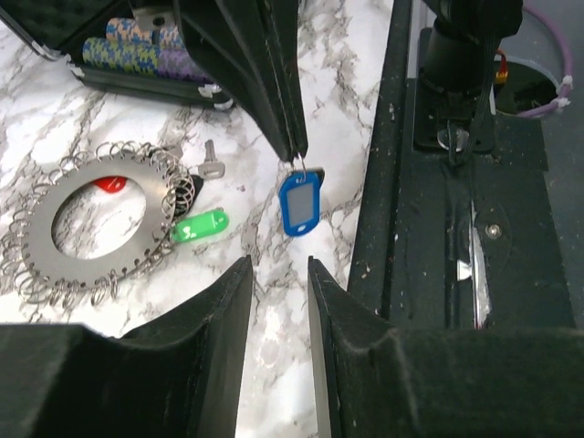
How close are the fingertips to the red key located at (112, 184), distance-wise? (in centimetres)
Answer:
26.0 centimetres
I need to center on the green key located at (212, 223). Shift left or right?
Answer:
left
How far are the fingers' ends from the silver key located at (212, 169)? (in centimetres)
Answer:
21.6 centimetres
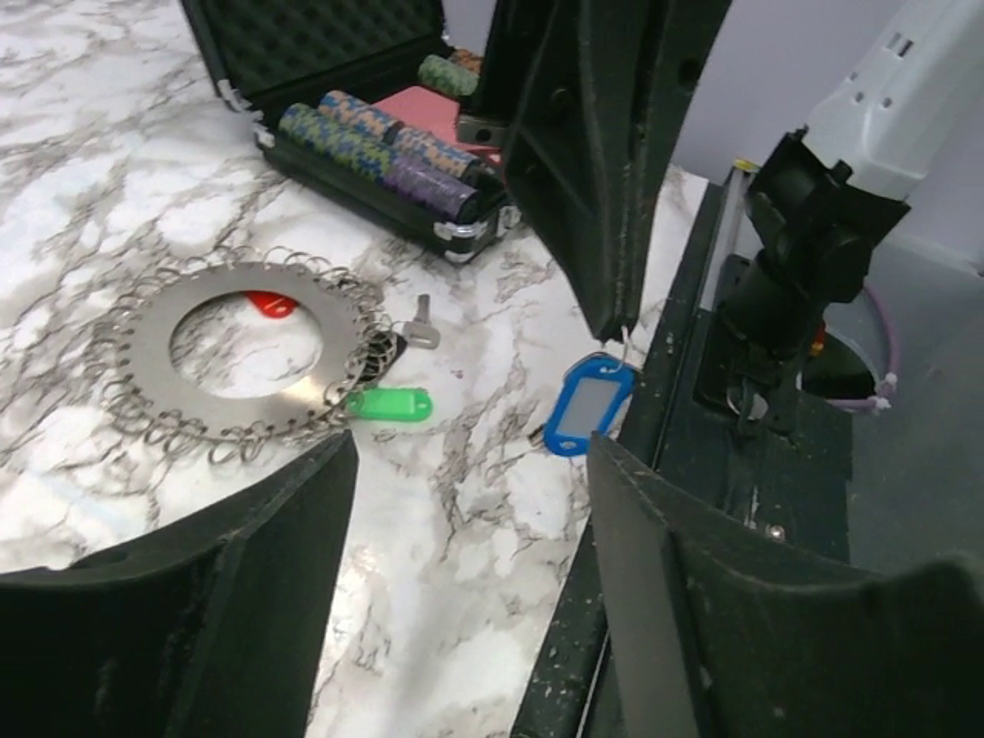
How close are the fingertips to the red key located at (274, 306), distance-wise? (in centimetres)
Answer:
28.1 centimetres
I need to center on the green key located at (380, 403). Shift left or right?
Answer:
left
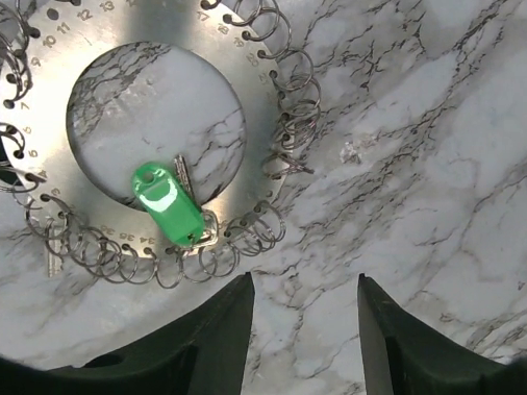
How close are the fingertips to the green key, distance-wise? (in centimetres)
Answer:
10.6 centimetres
